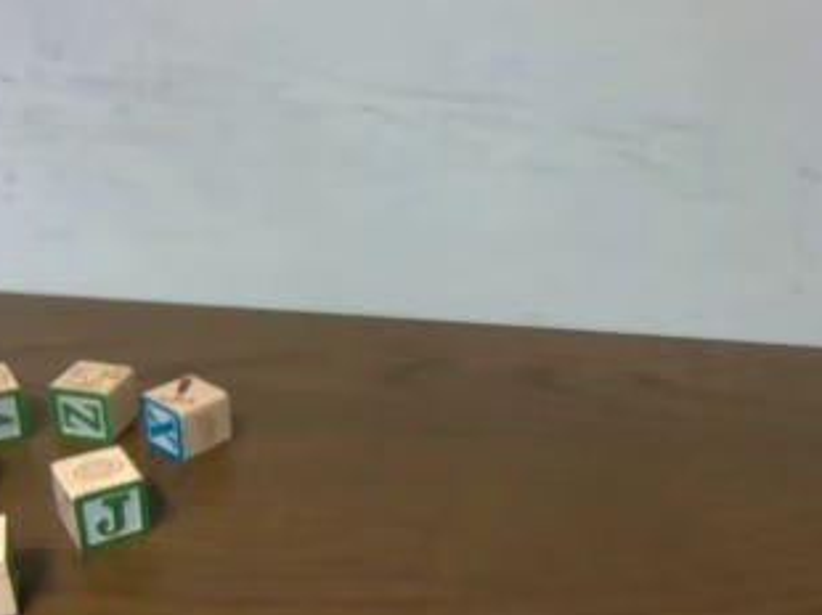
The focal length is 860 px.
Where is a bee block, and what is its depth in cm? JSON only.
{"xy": [99, 483], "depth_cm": 35.5}
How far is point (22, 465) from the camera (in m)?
0.41
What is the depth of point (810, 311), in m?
0.65
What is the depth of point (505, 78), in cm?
53.8
